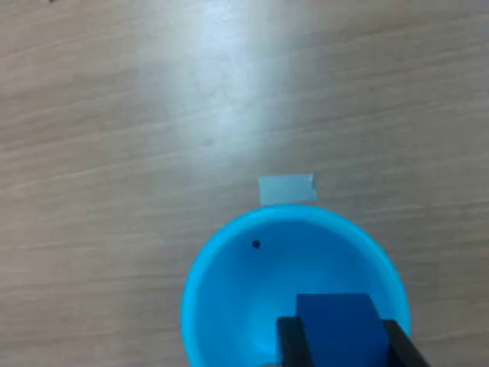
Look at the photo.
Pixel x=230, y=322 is 2.6 cm above the table.
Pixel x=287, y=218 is 6.9 cm above the table.
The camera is 28.0 cm above the table.
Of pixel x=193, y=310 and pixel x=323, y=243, pixel x=323, y=243 is lower.
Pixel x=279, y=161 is 0.0 cm above the table.
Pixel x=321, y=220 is 7.2 cm above the table.
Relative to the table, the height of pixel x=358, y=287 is 2.5 cm.
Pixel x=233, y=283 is 2.1 cm above the table.
